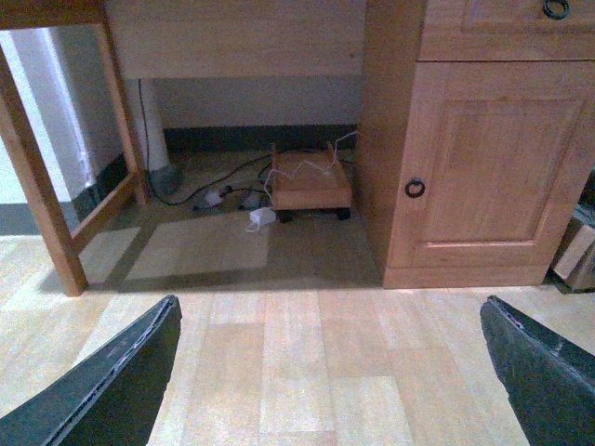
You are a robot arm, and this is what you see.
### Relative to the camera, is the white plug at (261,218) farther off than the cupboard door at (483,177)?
Yes

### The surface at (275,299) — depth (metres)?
~0.907 m

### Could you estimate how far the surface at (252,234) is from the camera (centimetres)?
~115.1 cm

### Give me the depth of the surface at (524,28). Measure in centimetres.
~64.9 cm

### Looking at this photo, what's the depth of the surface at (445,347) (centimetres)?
~77.6 cm

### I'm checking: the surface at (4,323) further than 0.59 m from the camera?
Yes

